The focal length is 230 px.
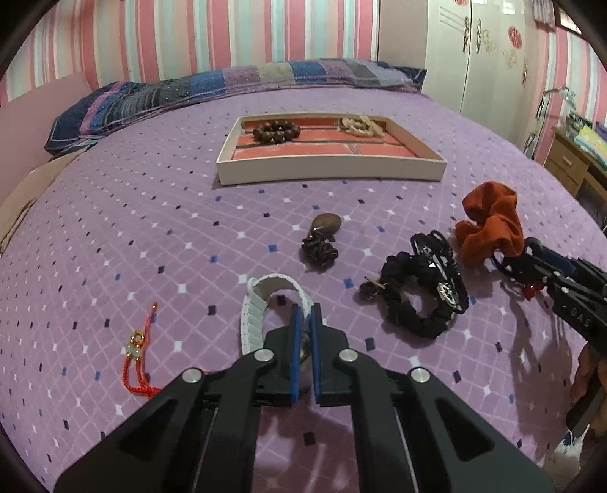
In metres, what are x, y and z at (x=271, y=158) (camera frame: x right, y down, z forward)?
(-0.040, -0.112, 0.271)

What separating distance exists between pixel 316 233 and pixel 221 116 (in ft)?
1.879

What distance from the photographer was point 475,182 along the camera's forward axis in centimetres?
31.6

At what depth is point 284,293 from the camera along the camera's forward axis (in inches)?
6.85

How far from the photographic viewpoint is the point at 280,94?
79.7 cm

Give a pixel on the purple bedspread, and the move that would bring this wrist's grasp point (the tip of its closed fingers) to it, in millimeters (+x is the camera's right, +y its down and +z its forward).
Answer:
[151, 234], offset (-170, -51, 91)

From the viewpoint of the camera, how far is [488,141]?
0.534m

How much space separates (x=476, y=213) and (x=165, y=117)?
1.046 meters

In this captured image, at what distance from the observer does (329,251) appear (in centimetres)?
18.6

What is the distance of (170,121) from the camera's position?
636mm

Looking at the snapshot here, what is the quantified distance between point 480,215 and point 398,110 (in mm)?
664

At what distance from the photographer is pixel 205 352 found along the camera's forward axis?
0.454 feet

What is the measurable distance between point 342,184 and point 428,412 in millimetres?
275

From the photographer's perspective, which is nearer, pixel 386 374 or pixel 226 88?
pixel 386 374

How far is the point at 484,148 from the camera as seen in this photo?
1.548 ft

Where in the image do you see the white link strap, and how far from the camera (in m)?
(254, 314), 0.156 m

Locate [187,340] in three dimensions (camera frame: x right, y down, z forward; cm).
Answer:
(-8.3, 6.6, 14.3)

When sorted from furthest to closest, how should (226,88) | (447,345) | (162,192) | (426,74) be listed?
(426,74) → (226,88) → (162,192) → (447,345)
